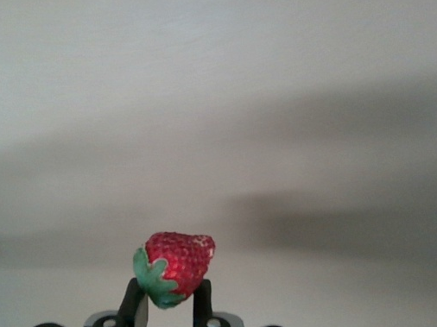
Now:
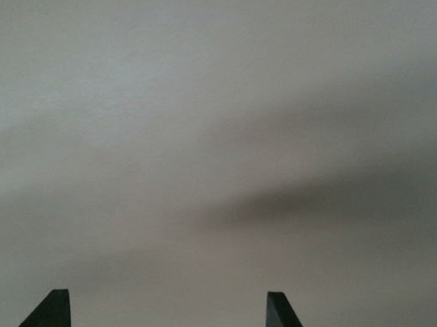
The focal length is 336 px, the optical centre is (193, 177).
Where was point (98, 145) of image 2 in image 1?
[157, 24]
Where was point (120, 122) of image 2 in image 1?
out of view
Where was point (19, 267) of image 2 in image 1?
[38, 186]
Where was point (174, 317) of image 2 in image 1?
[226, 272]
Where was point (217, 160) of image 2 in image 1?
[327, 55]
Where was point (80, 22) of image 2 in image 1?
out of view
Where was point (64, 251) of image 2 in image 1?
[95, 171]
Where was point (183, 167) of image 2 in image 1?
[274, 63]
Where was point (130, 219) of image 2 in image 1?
[188, 135]
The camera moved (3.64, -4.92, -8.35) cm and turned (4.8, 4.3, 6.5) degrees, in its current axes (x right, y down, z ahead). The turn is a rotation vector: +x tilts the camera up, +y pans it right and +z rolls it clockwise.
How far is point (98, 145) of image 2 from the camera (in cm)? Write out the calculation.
Same point in image 1: (157, 24)
Lens distortion: small
With the camera's turn undone = (157, 24) rotated by (-4.8, -4.3, -6.5) degrees = (118, 61)
Parallax in y = 61 - 145 = -84 px
Pixels from centre = 61 - 177 = -116 px
Depth = (focal length * move down - pixels from centre * move ahead) / parallax = (336 * (-4.92) - (-116) * (-8.35)) / (-84) = (-1653.12 - 968.6) / (-84) = -2621.72 / (-84) = 31.2 cm
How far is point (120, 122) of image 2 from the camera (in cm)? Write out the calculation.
Same point in image 1: out of view, so can't triangulate
Estimated depth ≈ 30.0 cm
